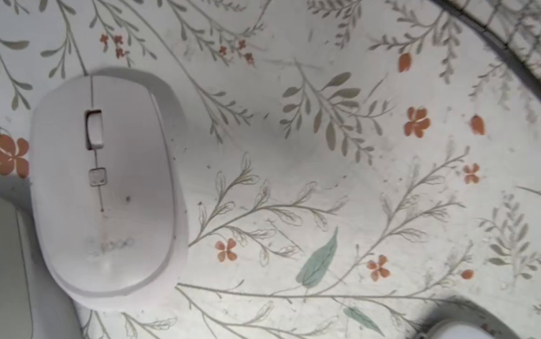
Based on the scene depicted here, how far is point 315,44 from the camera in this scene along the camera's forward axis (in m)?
0.168

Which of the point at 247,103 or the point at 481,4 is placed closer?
the point at 247,103

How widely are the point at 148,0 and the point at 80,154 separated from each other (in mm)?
76

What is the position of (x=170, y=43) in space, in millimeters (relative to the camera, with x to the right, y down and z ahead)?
(-49, -57, 151)

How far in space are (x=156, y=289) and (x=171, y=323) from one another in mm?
35

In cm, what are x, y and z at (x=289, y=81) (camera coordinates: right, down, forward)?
(0.9, -4.2, 16.5)

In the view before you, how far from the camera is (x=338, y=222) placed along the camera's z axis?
0.173m

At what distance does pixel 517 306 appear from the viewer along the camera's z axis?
0.201 m

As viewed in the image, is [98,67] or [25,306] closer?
[25,306]

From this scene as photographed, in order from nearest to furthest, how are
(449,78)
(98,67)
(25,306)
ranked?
(25,306), (98,67), (449,78)

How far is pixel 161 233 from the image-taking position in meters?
0.128

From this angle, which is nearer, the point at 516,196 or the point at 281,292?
the point at 281,292

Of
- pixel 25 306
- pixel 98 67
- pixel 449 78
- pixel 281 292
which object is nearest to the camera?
pixel 25 306

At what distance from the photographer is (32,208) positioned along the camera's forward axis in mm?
127

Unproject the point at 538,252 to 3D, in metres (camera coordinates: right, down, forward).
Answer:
(0.164, 0.048, 0.203)

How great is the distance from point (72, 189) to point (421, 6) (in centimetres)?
19.9

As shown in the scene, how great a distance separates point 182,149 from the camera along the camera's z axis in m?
0.153

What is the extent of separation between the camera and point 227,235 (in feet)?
0.521

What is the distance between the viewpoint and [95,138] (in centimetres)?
13.4

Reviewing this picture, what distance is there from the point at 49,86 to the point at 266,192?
0.114 metres

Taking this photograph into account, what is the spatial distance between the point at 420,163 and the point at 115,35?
172mm

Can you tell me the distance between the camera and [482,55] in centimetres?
19.1

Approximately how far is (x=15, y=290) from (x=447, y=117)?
0.745ft
